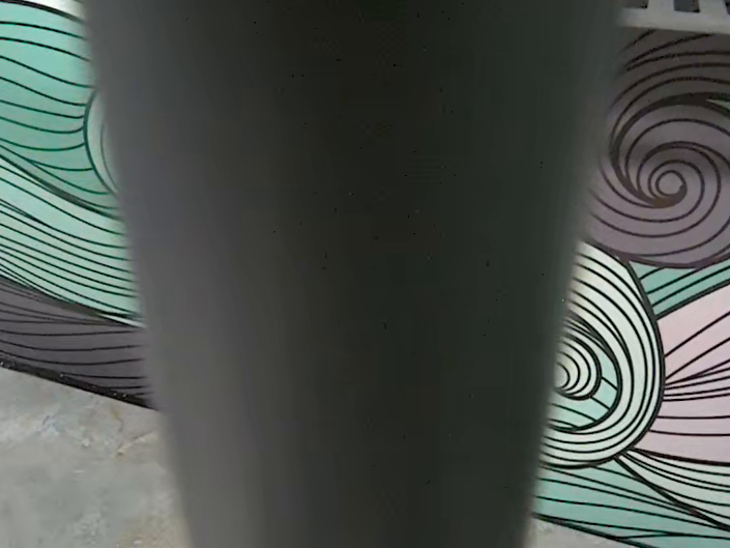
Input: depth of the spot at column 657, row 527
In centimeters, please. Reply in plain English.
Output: The spot at column 657, row 527 lies at roughly 46.7 centimeters from the camera.
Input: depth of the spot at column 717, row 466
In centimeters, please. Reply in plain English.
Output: The spot at column 717, row 466 lies at roughly 43.8 centimeters from the camera.
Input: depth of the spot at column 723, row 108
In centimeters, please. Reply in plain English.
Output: The spot at column 723, row 108 lies at roughly 35.1 centimeters from the camera.
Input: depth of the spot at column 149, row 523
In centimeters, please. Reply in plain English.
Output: The spot at column 149, row 523 lies at roughly 46.0 centimeters from the camera.
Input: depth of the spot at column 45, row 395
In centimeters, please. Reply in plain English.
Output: The spot at column 45, row 395 lies at roughly 55.0 centimeters from the camera.
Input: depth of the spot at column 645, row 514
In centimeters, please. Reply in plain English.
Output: The spot at column 645, row 514 lies at roughly 46.7 centimeters from the camera.
